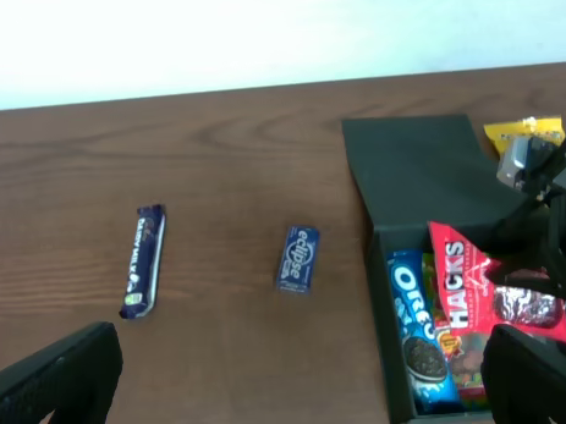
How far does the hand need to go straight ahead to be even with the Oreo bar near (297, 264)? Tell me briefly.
Close to 31.2 cm.
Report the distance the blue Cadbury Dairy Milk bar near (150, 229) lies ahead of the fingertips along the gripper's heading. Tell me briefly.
The blue Cadbury Dairy Milk bar near (150, 229): 35.3 cm.
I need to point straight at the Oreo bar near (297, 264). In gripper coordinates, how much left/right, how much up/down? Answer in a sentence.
To center the Oreo bar near (297, 264) on the tool axis, the gripper moves 0.1 cm left and 19.3 cm down.
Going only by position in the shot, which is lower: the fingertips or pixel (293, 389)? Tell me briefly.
Pixel (293, 389) is lower in the shot.
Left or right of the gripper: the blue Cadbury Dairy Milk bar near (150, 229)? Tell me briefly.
Left.
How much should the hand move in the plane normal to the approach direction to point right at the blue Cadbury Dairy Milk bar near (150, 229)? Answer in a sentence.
In the gripper frame, pointing the fingers straight at the blue Cadbury Dairy Milk bar near (150, 229) calls for a shift of 18.2 cm left and 17.0 cm down.
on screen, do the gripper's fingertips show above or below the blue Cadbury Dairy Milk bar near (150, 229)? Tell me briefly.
The gripper's fingertips appear below the blue Cadbury Dairy Milk bar near (150, 229) in the image.
